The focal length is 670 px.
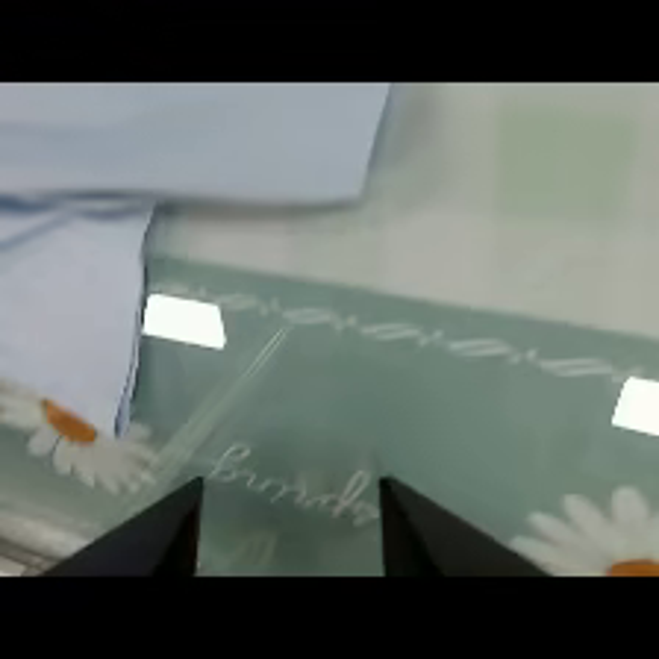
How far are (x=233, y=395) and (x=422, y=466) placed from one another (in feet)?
0.33

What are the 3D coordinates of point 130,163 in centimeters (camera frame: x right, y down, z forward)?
(-6.5, -8.6, 28.4)

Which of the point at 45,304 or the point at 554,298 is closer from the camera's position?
the point at 554,298

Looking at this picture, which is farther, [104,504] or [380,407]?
[104,504]

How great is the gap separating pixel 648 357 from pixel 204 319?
18.6 cm

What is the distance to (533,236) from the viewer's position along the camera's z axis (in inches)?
9.20

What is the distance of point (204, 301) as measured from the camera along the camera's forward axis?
0.31 m

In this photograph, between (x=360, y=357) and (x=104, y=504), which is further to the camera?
(x=104, y=504)

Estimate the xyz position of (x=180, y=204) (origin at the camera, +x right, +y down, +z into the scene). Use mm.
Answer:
(-44, -69, 286)

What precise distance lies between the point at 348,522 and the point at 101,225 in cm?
19.9

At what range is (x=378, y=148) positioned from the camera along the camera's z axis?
239mm

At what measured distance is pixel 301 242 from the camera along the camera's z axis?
27.2 centimetres

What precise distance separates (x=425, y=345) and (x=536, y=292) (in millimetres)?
50

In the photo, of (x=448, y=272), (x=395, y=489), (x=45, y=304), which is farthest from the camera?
(x=45, y=304)

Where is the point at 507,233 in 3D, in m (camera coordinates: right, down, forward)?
(0.078, -0.047, 0.237)

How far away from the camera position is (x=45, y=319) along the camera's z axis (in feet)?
1.20

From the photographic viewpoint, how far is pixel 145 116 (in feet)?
0.88

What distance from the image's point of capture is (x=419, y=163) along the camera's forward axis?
9.29 inches

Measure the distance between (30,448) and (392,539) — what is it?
33.3cm

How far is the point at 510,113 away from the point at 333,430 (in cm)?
16.6

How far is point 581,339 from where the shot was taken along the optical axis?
0.810 feet

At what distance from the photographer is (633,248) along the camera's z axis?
22.3cm

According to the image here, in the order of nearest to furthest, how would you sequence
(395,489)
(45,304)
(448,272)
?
(395,489) → (448,272) → (45,304)
